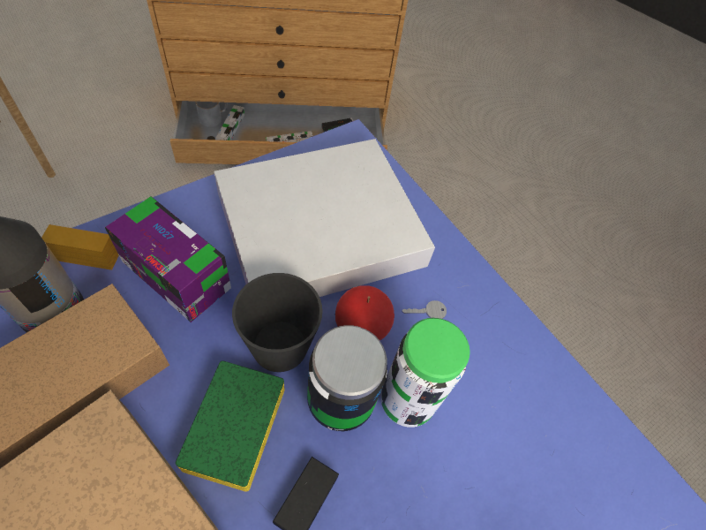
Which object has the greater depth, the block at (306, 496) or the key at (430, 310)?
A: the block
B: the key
B
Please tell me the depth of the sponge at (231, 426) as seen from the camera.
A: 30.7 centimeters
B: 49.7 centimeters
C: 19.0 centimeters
B
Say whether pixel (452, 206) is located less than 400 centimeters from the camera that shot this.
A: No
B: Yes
B
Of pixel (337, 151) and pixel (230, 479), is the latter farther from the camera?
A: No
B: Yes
A
